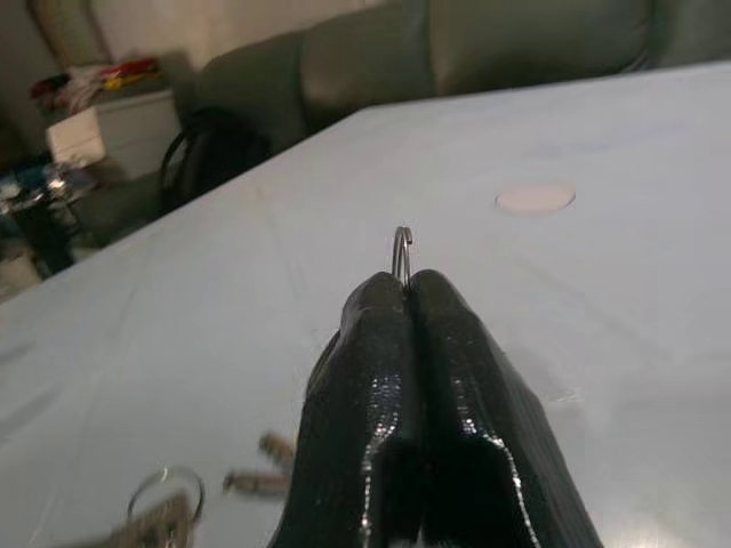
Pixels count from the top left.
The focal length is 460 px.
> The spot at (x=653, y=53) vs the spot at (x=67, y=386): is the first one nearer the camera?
no
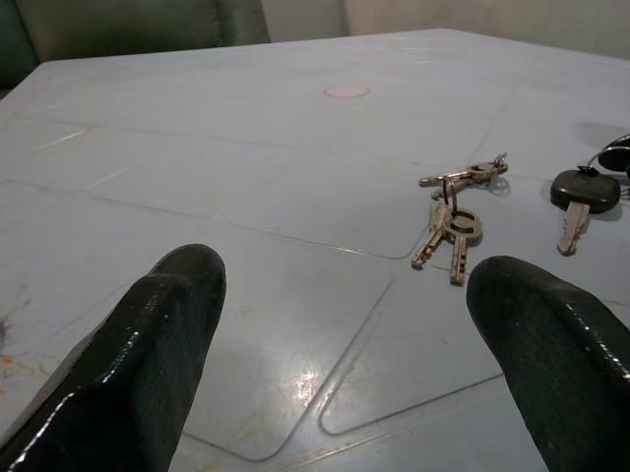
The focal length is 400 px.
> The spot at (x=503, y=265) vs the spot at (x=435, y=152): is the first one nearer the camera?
yes
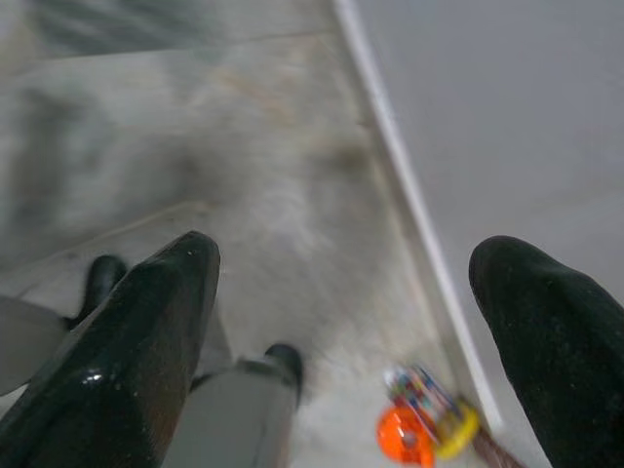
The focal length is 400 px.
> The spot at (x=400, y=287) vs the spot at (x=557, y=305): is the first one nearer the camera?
no
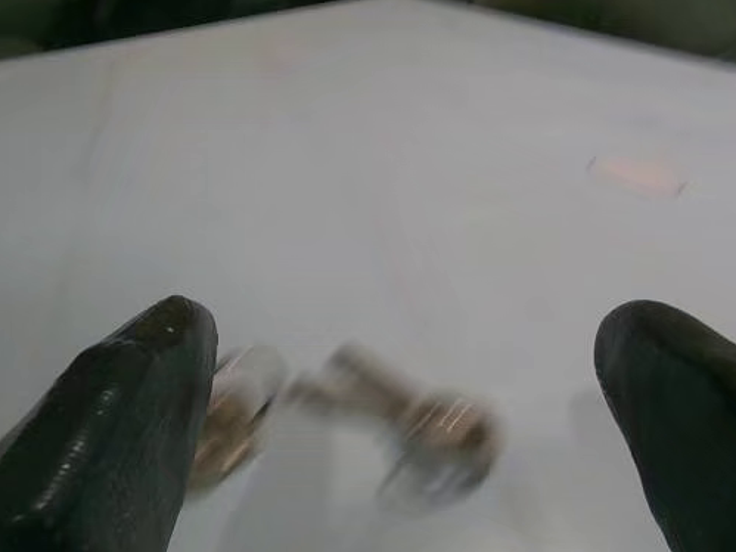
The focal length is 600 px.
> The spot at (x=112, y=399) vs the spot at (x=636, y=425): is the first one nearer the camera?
yes
